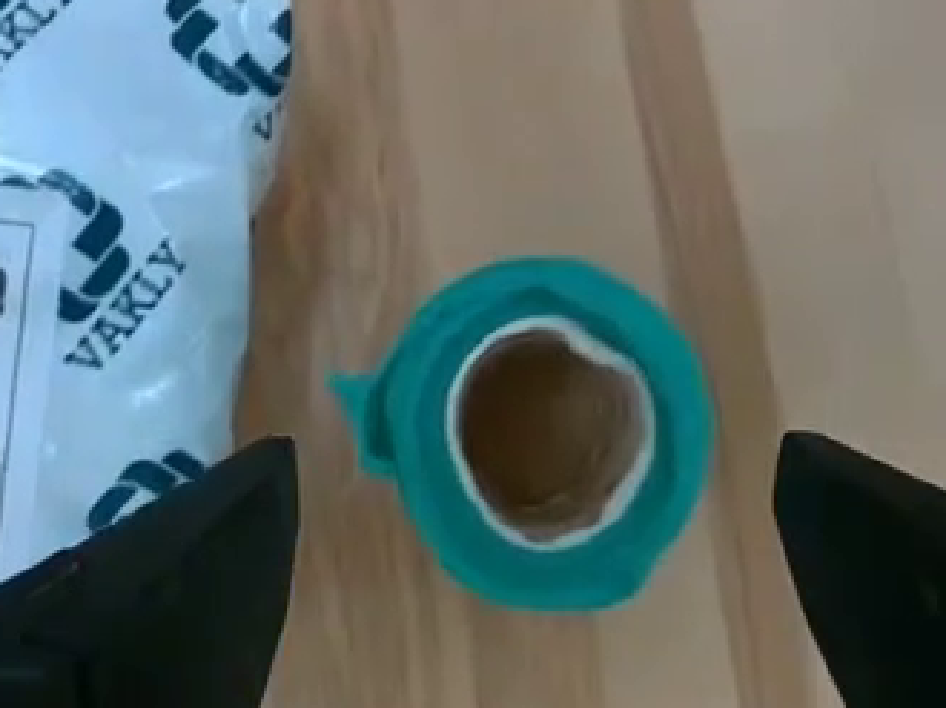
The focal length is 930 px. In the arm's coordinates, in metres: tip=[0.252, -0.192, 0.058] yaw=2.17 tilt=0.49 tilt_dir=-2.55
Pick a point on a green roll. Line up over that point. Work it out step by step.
Green roll: pixel (548, 302)
Where the gripper would land: (516, 466)
Offset right in the image ~ 0.001 m
Offset up in the image ~ 0.023 m
Image right, in the arm's axes = (cos(yaw), sin(yaw)) = (cos(2.17), sin(2.17)) = (-0.564, 0.826)
Image up, in the arm's axes = (-sin(yaw), cos(yaw)) = (-0.826, -0.564)
Move = offset right * image right + offset up * image up = 0.001 * (-0.564, 0.826) + 0.023 * (-0.826, -0.564) = (-0.020, -0.012) m
New position = tip + move = (0.252, -0.192) + (-0.020, -0.012) = (0.232, -0.204) m
Distance to move = sqrt((-0.020)**2 + (-0.012)**2) = 0.023 m
Already lined up (within 0.02 m)? 0.023 >= 0.02, so no
